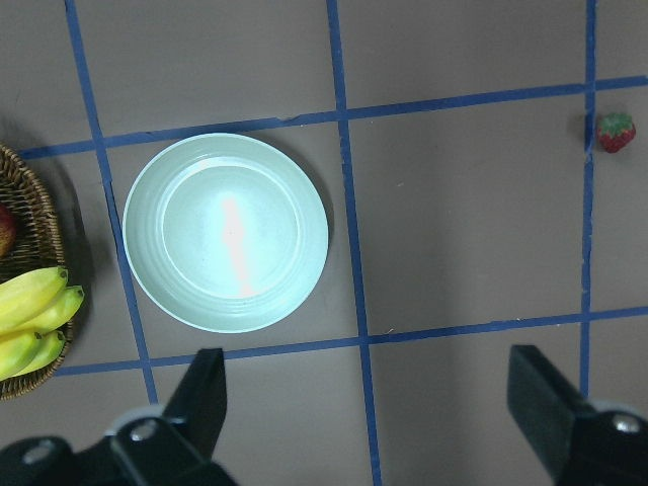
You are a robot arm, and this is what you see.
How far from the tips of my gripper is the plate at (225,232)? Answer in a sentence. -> From the fingertips, the distance to the plate at (225,232) comes to 0.341 m.
